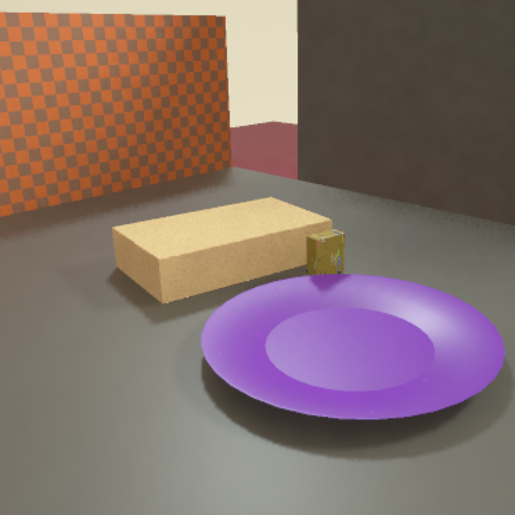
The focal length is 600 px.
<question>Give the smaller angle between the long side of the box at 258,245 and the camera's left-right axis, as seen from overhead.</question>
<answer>33 deg.</answer>
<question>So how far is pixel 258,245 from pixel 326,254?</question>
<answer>2.8 in.</answer>
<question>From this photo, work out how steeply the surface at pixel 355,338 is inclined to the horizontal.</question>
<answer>0 deg.</answer>
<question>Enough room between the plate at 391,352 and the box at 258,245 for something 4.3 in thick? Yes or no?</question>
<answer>No.</answer>
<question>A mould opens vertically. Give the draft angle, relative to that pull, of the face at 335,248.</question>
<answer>0 deg.</answer>
